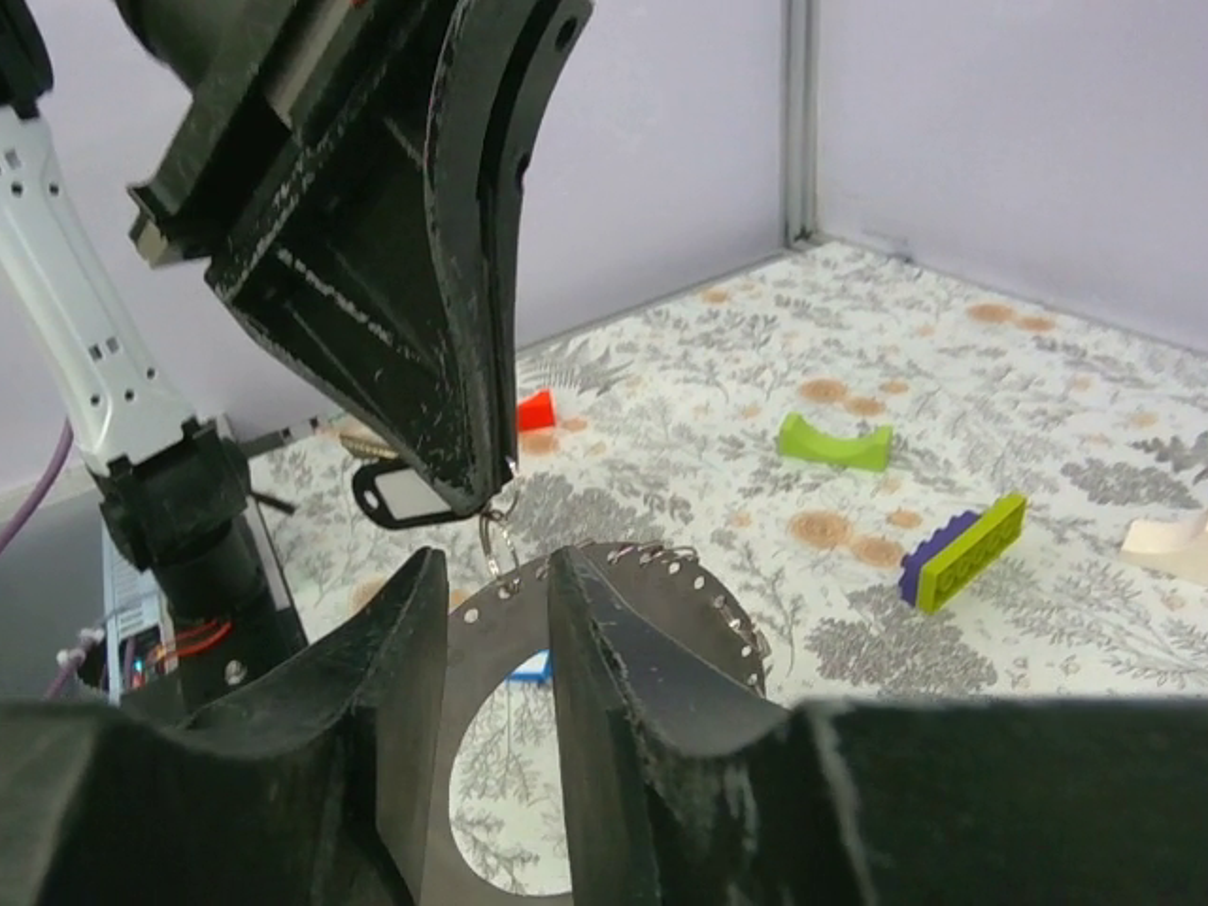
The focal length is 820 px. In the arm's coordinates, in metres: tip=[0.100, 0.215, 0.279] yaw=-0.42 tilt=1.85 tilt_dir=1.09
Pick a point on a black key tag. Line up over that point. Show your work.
Black key tag: pixel (419, 495)
Going straight down, the gripper lands: below the image
Error right in the image ~ -0.028 m
Error up in the image ~ 0.071 m
Image right, in the arm's axes = (cos(yaw), sin(yaw)) = (cos(-0.42), sin(-0.42)) = (0.913, -0.408)
Image up, in the arm's axes = (-sin(yaw), cos(yaw)) = (0.408, 0.913)
Move = error right * image right + error up * image up = -0.028 * (0.913, -0.408) + 0.071 * (0.408, 0.913) = (0.003, 0.076) m
New position = tip + move = (0.100, 0.215) + (0.003, 0.076) = (0.103, 0.291) m
Distance to move = sqrt(0.003**2 + 0.076**2) = 0.076 m
Lined up already (within 0.02 m)? 0.076 >= 0.02, so no
